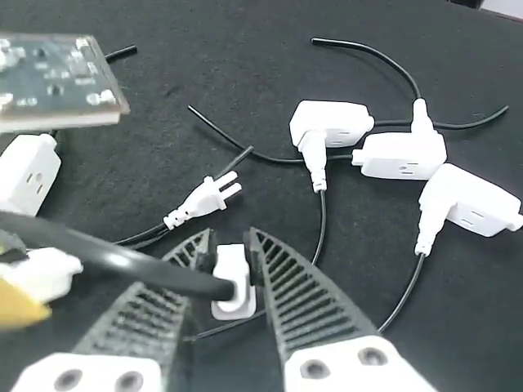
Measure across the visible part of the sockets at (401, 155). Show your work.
Real span ≈ 4.9 cm
Edges: (371, 177), (435, 131)
Span in the image = √((435 − 371)² + (177 − 131)²) = 79 px
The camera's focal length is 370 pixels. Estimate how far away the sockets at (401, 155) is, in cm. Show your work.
Distance = focal length × real span / span in the image = 370 × 4.9 / 79 = 22.9 cm
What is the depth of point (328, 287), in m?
0.098
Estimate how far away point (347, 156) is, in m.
0.258
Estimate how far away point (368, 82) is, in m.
0.303
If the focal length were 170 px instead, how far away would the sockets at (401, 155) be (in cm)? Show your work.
Distance = focal length × real span / span in the image = 170 × 4.9 / 79 = 10.5 cm
